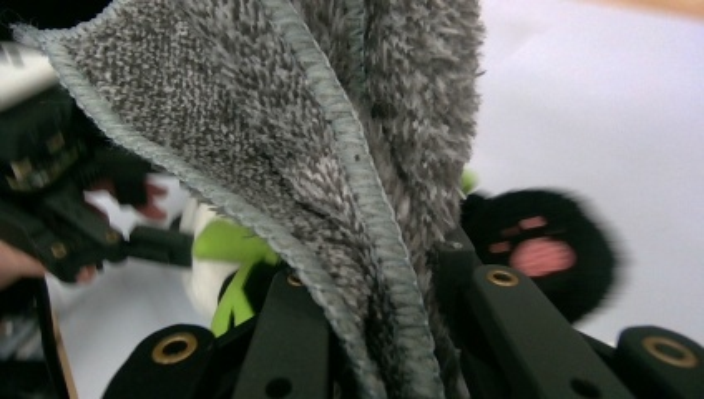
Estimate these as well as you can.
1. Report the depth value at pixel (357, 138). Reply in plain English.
From the lens, pixel (357, 138) is about 7.8cm away.
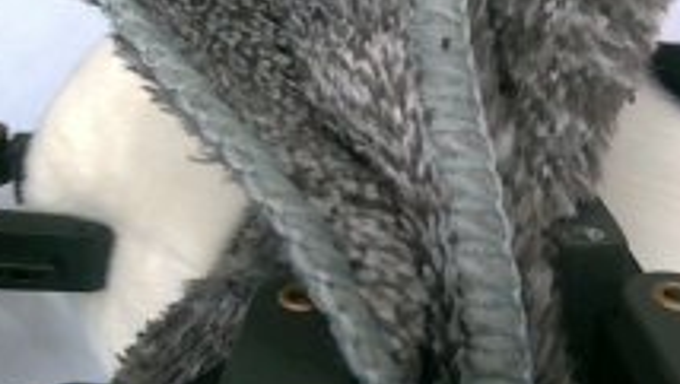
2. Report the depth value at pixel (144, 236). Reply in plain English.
From the lens, pixel (144, 236) is about 19.6cm away.
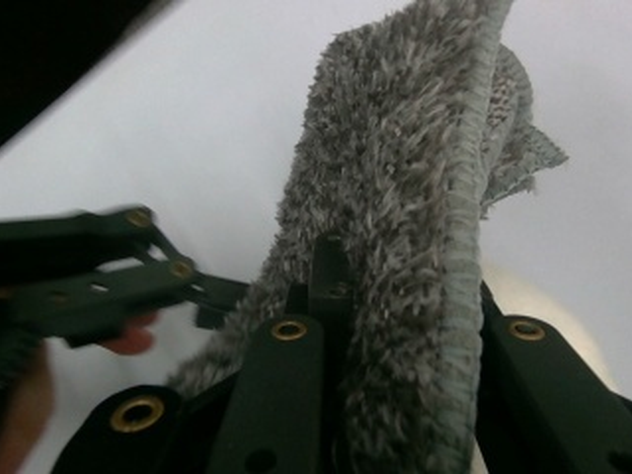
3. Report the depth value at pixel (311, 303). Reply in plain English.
From the lens, pixel (311, 303) is about 8.2cm away.
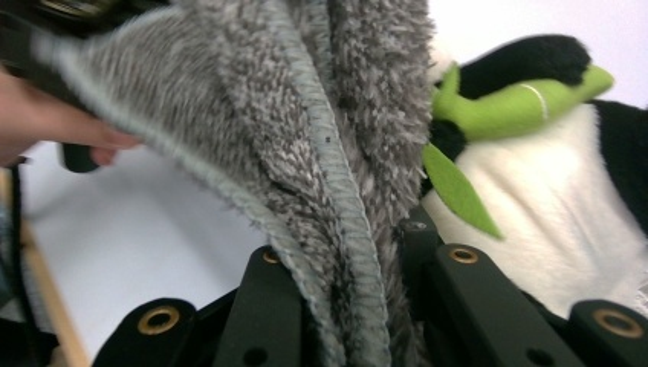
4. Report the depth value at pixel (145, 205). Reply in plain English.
From the lens, pixel (145, 205) is about 27.0cm away.
